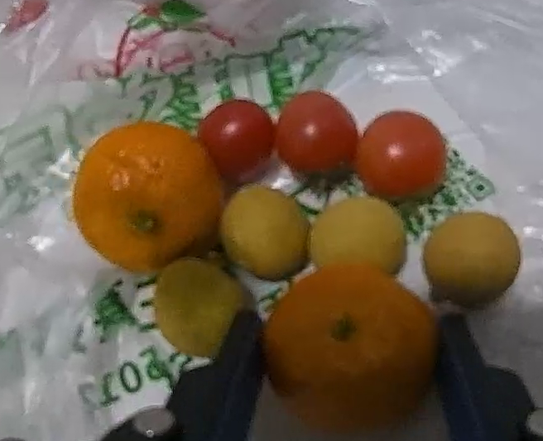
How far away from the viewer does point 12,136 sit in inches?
6.84

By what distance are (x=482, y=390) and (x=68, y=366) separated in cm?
12.2

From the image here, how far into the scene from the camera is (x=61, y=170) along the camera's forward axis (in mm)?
189

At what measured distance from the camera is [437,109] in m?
0.172

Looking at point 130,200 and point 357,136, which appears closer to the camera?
point 130,200

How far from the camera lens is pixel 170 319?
0.128 m

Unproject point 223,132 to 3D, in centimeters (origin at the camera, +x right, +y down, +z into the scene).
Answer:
(-1.5, -2.7, 15.7)

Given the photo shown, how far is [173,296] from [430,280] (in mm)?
67

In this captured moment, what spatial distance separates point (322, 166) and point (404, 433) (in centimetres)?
8.1

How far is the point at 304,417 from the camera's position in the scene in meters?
0.105

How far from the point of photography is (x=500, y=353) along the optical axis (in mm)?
121

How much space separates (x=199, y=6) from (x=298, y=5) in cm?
3.9

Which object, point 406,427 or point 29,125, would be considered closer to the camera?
point 406,427

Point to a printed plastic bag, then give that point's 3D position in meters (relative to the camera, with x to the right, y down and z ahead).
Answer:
(199, 64), at (-0.031, -0.064, 0.202)

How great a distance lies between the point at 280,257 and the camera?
0.137m

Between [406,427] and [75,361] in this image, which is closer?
[406,427]

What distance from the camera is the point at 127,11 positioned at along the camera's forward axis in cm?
15.9

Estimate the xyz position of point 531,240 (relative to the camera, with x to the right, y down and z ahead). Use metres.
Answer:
(0.077, 0.006, 0.136)
